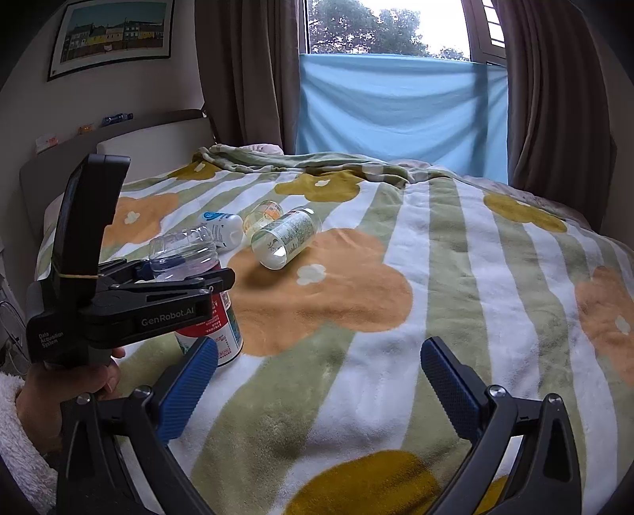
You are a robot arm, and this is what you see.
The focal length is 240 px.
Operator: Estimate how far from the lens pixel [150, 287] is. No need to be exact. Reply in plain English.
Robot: Roughly 12 cm from the viewpoint.
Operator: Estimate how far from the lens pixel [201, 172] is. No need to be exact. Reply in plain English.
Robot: Roughly 80 cm from the viewpoint.
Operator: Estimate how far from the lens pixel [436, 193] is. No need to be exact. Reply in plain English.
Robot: Roughly 53 cm from the viewpoint.
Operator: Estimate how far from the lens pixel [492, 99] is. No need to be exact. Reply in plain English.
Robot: Roughly 68 cm from the viewpoint.
